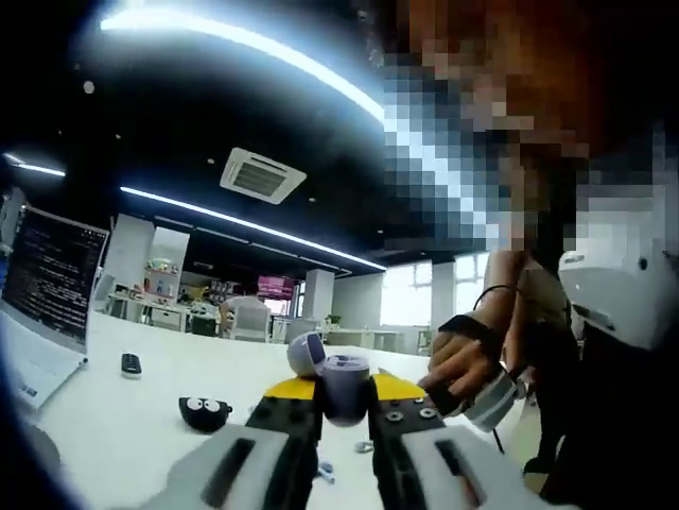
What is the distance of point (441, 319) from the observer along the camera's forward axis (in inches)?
177.86

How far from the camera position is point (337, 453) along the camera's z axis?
0.21 meters

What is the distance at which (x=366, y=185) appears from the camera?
2.86m

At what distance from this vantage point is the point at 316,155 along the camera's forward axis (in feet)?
7.67

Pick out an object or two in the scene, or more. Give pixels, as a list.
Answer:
- white table (127, 425)

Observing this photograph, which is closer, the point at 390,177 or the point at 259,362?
the point at 259,362

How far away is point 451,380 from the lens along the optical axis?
0.21m

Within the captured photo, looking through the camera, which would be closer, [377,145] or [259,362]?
[259,362]

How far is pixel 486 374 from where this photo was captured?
0.18 meters

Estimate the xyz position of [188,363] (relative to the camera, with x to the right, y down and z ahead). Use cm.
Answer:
(-40.6, 24.6, 44.2)

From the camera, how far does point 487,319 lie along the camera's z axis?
9.33 inches

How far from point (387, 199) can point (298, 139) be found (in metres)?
1.59

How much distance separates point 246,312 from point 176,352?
6.914ft

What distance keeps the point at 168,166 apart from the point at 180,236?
149.6 centimetres

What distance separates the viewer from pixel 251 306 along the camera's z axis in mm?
2533

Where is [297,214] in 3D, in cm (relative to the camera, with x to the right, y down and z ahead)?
(-78.8, -94.5, 367.9)

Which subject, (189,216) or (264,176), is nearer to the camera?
(264,176)

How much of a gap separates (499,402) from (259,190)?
3.10 m
